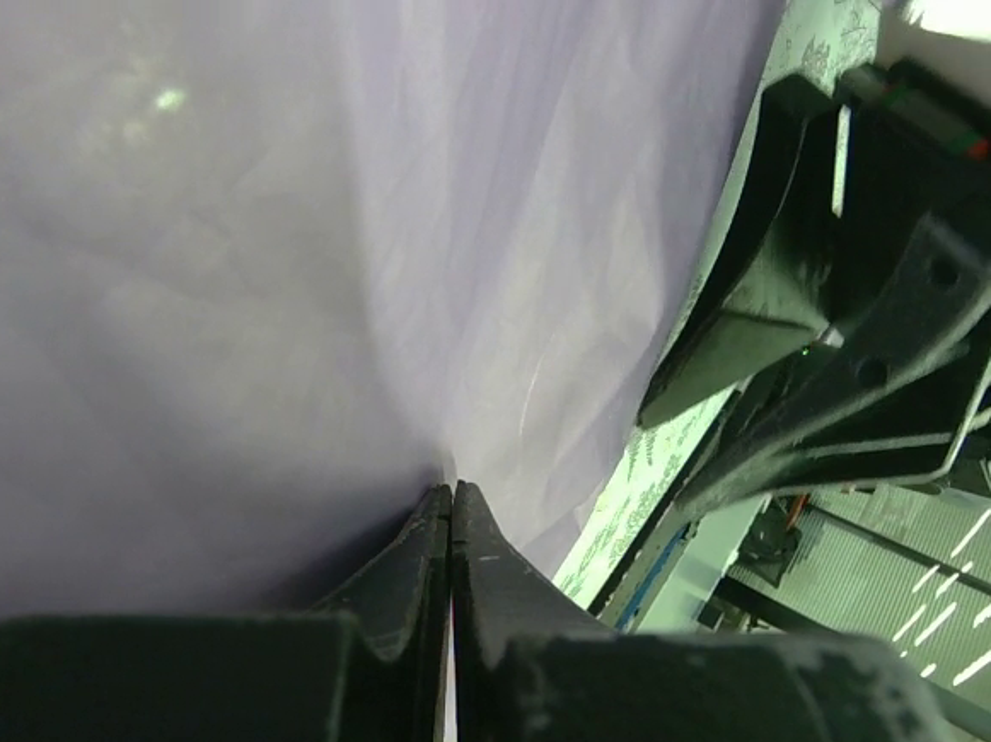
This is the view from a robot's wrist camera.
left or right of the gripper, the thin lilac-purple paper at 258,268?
Left
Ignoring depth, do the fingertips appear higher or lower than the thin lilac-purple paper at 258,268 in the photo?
Lower
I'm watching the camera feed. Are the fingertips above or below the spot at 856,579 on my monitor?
Above
